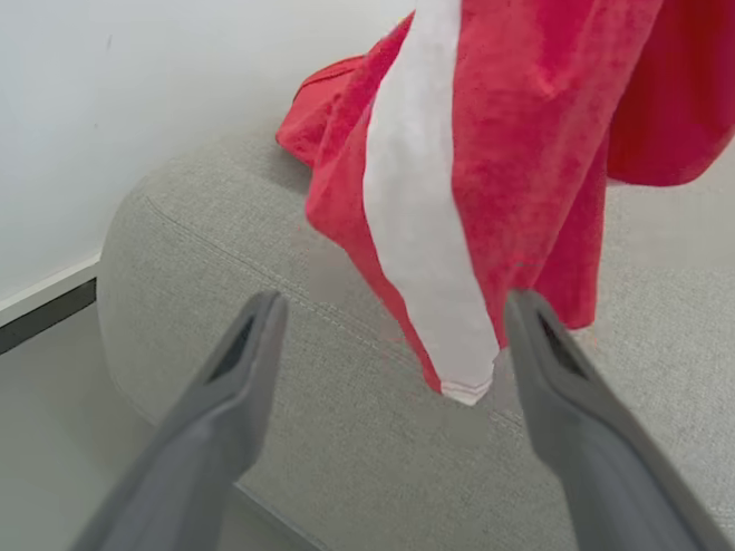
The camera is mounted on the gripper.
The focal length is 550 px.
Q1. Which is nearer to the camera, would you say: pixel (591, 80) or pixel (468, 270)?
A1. pixel (591, 80)

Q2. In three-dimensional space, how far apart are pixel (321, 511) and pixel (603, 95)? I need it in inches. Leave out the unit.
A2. 15.0

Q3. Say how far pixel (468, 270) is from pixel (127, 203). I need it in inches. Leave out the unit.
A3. 14.2

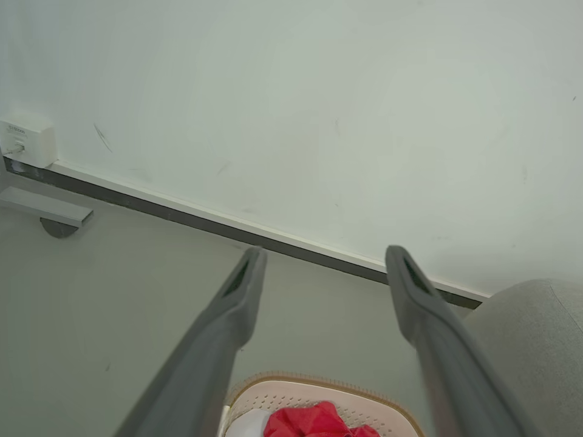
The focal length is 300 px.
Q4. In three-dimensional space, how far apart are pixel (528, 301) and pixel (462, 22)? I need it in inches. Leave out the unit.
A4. 20.1

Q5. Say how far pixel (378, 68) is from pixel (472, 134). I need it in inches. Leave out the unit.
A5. 9.6

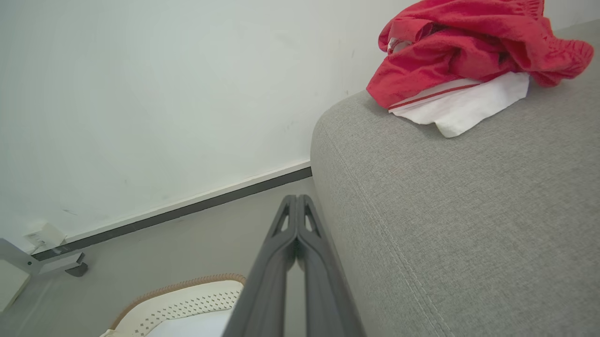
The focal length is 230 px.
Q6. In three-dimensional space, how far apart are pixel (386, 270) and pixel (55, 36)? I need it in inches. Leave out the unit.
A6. 32.5

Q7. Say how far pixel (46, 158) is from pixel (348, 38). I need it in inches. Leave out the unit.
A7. 37.5

